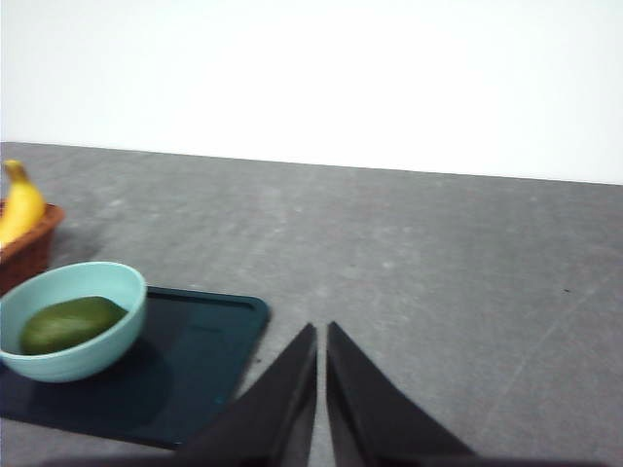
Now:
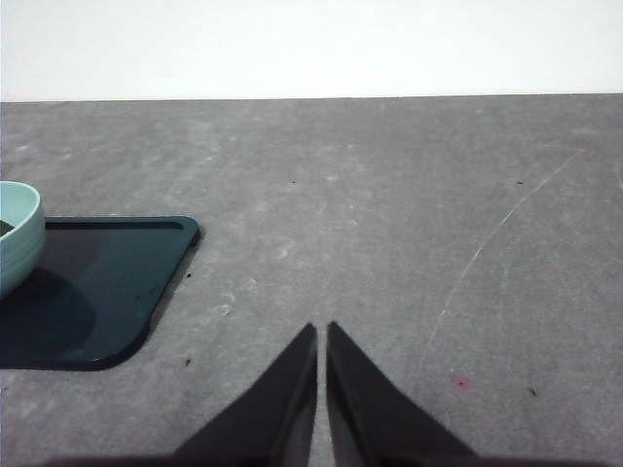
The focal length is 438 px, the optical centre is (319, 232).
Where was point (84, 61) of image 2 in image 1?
[172, 121]
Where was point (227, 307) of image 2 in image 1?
hidden
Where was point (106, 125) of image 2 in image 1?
[188, 183]
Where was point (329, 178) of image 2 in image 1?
[385, 265]
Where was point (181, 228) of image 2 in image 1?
[252, 309]
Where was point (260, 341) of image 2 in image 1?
[318, 439]
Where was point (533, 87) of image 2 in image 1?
[591, 175]
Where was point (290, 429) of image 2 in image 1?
on the gripper
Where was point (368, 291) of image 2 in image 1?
[415, 398]
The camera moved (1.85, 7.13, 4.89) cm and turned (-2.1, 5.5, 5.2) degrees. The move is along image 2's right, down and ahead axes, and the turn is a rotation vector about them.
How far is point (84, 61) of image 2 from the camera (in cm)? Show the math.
Match in image 1: (172, 121)
Lens distortion: small
With the camera's turn undone = (172, 121) rotated by (2.1, -5.5, -5.2) degrees = (111, 115)
Shift in y = 115 - 61 = 54 px
Pixels from centre = 115 - 232 = -117 px
Depth = (focal length × move down - pixels from centre × move ahead) / shift = (438 × 7.13 - (-117) × 4.89) / 54 = (3122.94 - (-572.13)) / 54 = 3695.07 / 54 = 68.4 cm
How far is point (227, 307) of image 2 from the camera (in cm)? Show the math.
Match in image 1: hidden, so can't triangulate
Depth ≈ 30.2 cm
